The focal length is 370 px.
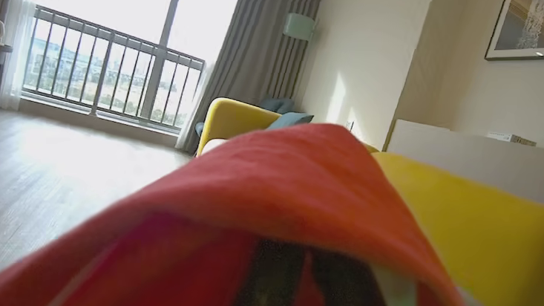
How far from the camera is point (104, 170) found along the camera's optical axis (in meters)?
2.43

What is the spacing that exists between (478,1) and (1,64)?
3333 millimetres

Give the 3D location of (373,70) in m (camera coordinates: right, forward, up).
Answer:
(0.717, 2.493, 0.583)

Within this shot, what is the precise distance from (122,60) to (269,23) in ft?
4.76

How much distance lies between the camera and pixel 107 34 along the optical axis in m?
3.46

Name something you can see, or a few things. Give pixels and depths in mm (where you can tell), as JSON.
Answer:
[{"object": "yellow cushion", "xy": [500, 244], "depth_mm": 1046}, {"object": "clothing", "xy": [277, 185]}]

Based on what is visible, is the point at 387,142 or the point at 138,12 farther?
the point at 138,12

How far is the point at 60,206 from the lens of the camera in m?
1.74

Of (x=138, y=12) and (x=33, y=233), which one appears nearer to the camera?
(x=33, y=233)

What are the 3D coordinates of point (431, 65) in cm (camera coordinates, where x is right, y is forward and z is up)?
(98.0, 213.6, 53.4)

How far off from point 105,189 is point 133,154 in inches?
35.51

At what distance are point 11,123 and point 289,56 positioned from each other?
2429mm

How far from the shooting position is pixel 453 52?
83.41 inches

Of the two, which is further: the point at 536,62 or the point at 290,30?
the point at 290,30

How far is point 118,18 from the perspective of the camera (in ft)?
11.53

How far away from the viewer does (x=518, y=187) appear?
1.27 meters

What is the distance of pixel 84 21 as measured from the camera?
3.39 meters

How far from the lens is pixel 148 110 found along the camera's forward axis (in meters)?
3.69
